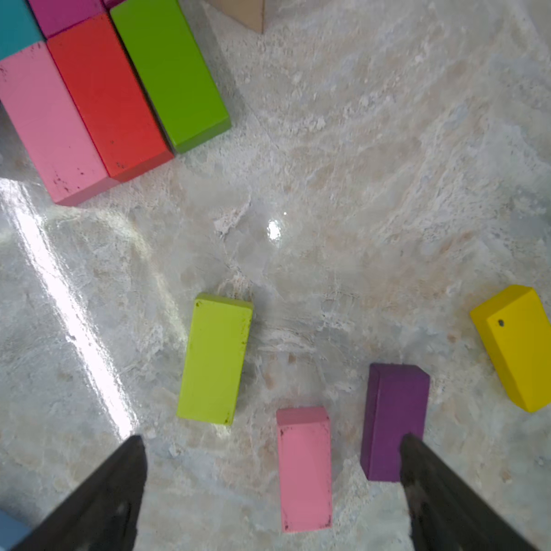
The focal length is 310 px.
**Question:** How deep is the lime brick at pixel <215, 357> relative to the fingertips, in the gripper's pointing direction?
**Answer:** The lime brick at pixel <215, 357> is 6.1 centimeters ahead.

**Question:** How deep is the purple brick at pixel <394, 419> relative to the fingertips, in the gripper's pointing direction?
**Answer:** The purple brick at pixel <394, 419> is 5.7 centimeters ahead.

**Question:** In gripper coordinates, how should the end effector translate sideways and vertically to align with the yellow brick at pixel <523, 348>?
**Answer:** The sideways and vertical offset from the gripper's axis to the yellow brick at pixel <523, 348> is 13.5 centimeters right and 2.2 centimeters down.

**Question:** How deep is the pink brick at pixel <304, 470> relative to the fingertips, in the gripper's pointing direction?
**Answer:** The pink brick at pixel <304, 470> is 4.4 centimeters ahead.

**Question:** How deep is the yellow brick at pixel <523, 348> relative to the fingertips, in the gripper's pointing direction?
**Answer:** The yellow brick at pixel <523, 348> is 7.4 centimeters ahead.

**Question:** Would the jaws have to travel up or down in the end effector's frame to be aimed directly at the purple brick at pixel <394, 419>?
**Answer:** To aim directly at the purple brick at pixel <394, 419>, the end effector must shift, in its own frame, down.

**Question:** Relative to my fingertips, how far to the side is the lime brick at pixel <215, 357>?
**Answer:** Probably 3.3 centimeters left.

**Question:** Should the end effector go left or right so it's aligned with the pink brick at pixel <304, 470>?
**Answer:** The pink brick at pixel <304, 470>? right.

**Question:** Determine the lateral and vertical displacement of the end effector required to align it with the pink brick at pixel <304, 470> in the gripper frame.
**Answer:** The alignment correction needed for the pink brick at pixel <304, 470> in the gripper frame is 1.4 centimeters right and 7.7 centimeters down.

